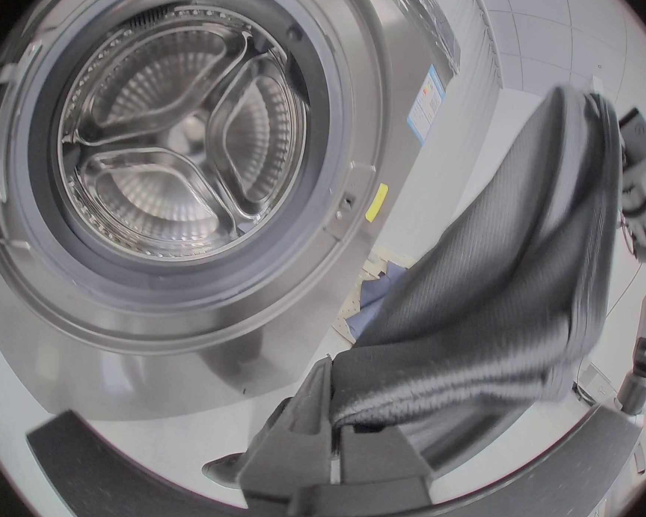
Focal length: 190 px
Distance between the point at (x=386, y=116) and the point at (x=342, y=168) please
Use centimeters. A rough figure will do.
About 9 centimetres.

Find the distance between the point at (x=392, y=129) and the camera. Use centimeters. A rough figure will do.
It's about 21 centimetres away.

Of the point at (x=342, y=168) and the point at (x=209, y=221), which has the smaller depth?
Closer: the point at (x=342, y=168)

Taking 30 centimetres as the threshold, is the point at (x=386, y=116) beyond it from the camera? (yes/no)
no

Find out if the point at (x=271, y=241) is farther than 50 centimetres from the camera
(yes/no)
no

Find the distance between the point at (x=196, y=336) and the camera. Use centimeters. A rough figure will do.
Looks like 21 centimetres.

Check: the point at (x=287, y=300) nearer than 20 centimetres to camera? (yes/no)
no

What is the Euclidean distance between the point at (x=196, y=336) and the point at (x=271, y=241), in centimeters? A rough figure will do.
Approximately 16 centimetres.

